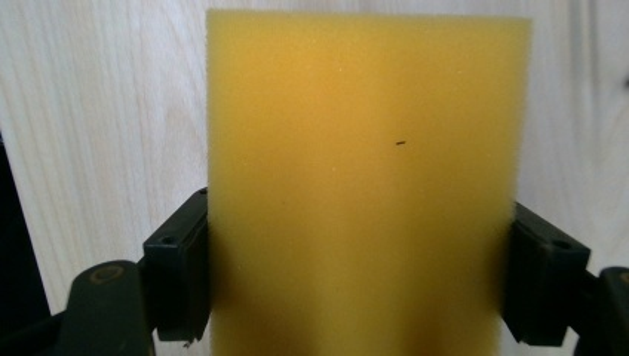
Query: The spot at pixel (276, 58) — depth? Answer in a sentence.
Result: The estimated depth of the spot at pixel (276, 58) from the camera is 6.4 cm.
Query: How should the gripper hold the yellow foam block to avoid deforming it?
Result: Grip it gently from both sides, because foam squashes easily.
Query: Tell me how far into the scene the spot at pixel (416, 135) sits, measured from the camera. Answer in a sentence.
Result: The spot at pixel (416, 135) sits 6.6 cm from the camera.
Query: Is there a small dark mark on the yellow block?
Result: Yes, there is one.
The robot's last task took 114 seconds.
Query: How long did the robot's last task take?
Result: The robot's last task took 114 seconds.
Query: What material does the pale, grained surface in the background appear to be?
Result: Wood
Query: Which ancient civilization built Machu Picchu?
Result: The Inca
